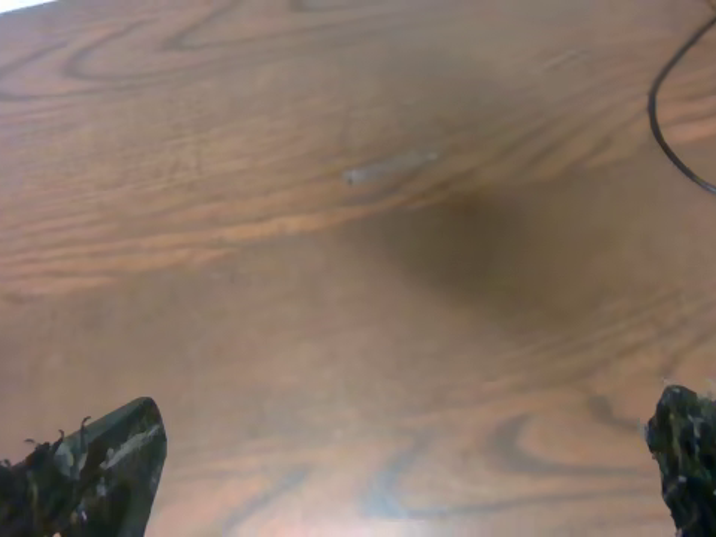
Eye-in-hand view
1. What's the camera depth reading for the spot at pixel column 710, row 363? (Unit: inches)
12.9
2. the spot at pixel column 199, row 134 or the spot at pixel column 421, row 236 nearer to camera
spot at pixel column 421, row 236
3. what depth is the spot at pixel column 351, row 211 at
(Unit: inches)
16.2
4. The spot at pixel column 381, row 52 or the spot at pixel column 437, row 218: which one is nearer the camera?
spot at pixel column 437, row 218
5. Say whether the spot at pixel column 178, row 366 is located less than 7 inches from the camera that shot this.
Nope.
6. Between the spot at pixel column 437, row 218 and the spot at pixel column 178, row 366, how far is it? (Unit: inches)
9.3
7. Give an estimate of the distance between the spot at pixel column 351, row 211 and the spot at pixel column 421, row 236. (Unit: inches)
2.5
